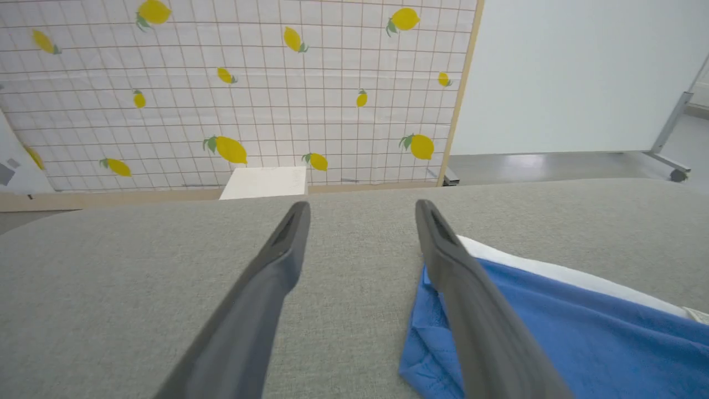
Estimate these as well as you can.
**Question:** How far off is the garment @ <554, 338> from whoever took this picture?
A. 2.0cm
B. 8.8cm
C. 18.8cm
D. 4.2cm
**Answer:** C

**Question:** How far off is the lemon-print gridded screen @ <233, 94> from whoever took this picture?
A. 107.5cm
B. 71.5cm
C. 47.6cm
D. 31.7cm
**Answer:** B

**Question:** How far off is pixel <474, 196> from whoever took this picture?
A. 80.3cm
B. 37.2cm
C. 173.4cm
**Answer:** B

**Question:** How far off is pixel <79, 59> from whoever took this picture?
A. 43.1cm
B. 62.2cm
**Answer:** B

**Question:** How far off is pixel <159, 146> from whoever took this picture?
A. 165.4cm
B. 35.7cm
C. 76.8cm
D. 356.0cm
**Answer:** C

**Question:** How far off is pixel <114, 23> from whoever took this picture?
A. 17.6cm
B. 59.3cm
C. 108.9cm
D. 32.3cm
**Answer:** B

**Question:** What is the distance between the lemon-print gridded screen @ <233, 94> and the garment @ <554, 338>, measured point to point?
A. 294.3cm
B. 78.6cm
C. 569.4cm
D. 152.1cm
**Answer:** B

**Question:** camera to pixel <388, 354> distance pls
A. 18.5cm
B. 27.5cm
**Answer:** A

